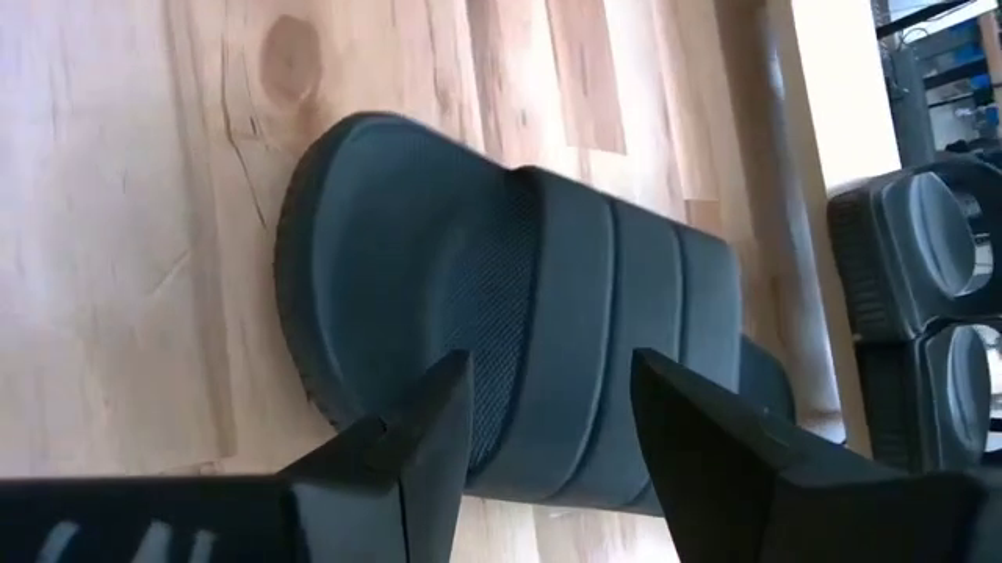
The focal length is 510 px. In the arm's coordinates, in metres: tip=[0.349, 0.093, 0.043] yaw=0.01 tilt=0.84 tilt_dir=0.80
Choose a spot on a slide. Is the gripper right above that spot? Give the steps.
Slide: at (533, 368)
Spot straight below the gripper: (514, 369)
Offset right in the picture ≈ 0.005 m
Offset up in the picture ≈ 0.000 m
Picture right, in the arm's axes = (cos(yaw), sin(yaw)) = (cos(0.01), sin(0.01)) = (1.000, 0.010)
Picture up, in the arm's axes = (-sin(yaw), cos(yaw)) = (-0.010, 1.000)
Move = offset right · picture right + offset up · picture up = 0.005 · (1.000, 0.010) + 0.000 · (-0.010, 1.000) = (0.005, 0.000) m
New position = tip + move = (0.349, 0.093) + (0.005, 0.000) = (0.354, 0.093) m
Distance to move = √(0.005² + 0.000²) = 0.005 m
Lined up (within 0.02 m)? 0.005 < 0.02, so yes
